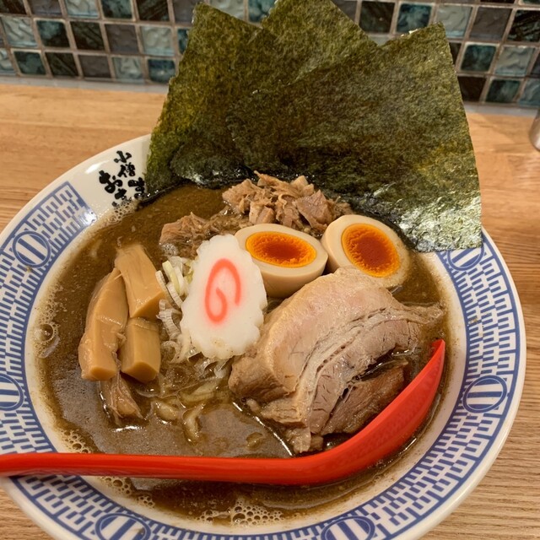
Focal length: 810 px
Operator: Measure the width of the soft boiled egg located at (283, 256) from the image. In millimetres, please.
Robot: approximately 48 mm
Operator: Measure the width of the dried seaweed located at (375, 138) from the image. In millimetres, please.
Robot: approximately 103 mm
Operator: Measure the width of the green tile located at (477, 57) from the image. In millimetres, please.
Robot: approximately 25 mm
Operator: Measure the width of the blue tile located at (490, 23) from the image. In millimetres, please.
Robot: approximately 24 mm
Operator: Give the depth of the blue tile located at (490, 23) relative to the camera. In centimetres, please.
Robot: approximately 50.9 cm
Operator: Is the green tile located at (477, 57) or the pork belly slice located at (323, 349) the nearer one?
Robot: the pork belly slice
